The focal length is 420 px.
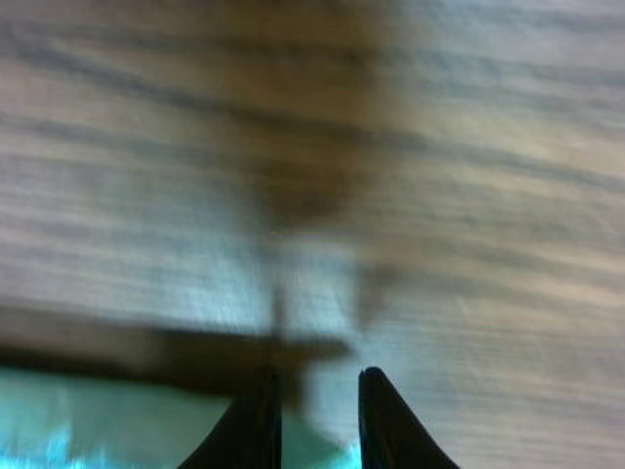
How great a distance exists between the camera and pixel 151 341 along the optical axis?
0.105 metres

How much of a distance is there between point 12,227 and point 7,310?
23 mm

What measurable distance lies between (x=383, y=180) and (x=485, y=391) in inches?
2.65

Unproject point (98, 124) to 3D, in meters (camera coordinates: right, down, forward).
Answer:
(-0.041, -0.021, 0.082)

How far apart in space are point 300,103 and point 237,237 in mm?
31

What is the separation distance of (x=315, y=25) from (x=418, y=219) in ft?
0.142

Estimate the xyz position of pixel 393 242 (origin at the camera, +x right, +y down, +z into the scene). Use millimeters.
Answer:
(18, 2, 93)

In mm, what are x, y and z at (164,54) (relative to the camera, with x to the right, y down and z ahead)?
(-26, -32, 77)

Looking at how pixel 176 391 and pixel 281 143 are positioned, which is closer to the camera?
pixel 281 143

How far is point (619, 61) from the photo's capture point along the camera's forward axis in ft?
0.248

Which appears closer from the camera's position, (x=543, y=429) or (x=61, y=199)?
(x=61, y=199)

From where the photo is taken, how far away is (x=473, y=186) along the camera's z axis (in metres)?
0.087

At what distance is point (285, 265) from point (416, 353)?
0.041m

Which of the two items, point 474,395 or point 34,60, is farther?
point 474,395

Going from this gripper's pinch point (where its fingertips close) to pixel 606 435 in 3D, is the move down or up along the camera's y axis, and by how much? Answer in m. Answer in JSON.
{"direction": "down", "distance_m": 0.025}

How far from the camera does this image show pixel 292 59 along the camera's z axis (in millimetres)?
77

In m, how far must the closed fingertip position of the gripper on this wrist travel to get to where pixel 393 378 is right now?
0.023

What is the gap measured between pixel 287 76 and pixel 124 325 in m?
0.069

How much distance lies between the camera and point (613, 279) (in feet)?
0.315

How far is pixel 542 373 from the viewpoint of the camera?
4.29 inches

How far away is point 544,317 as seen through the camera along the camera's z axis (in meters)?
0.101

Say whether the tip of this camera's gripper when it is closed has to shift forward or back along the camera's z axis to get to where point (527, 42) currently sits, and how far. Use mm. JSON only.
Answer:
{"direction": "back", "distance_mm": 20}

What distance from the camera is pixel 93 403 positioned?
0.106m

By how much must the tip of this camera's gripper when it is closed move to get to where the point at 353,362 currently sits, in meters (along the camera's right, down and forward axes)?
(0.006, -0.002, 0.013)

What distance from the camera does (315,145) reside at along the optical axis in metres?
0.083
